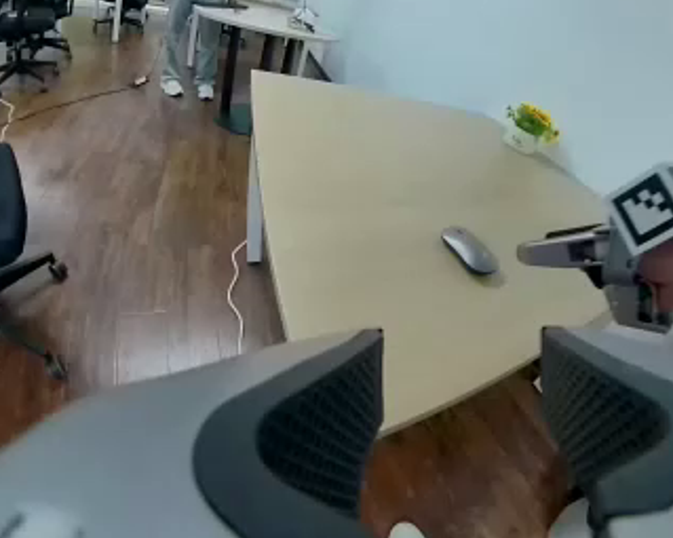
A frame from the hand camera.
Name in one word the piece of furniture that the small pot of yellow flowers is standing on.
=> Table
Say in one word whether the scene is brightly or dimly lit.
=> Brightly
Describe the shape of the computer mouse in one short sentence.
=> It is a smooth, elongated oval.
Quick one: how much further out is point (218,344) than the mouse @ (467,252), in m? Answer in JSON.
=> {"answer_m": 0.69}
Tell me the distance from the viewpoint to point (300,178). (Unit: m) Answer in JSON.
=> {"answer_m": 0.55}
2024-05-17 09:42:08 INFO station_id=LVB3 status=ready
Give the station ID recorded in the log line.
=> Station ID LVB3
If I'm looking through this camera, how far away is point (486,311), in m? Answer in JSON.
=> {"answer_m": 0.39}
